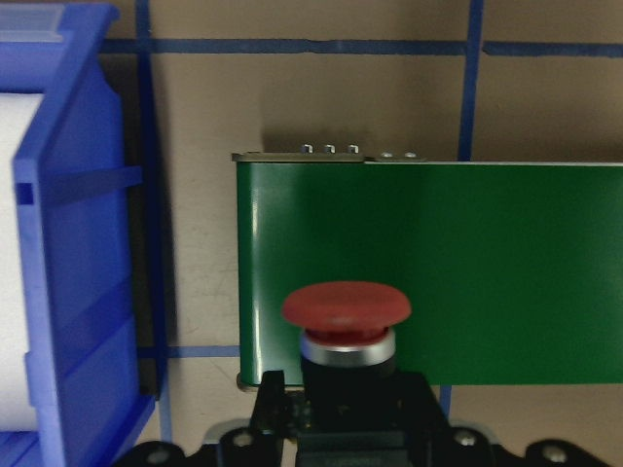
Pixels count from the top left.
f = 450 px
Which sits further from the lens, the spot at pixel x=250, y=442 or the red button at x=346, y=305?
red button at x=346, y=305

